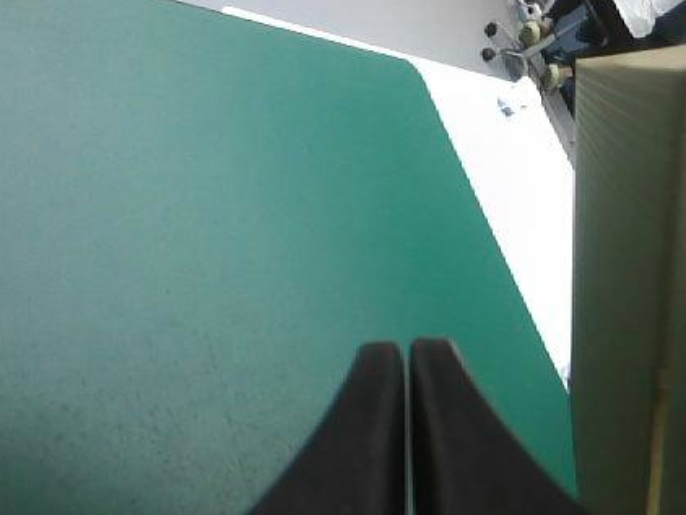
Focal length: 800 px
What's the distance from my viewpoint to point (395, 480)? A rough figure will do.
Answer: 4 inches.
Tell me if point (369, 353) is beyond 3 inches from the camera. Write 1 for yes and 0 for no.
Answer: 1
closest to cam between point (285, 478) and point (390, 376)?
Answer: Point (285, 478).
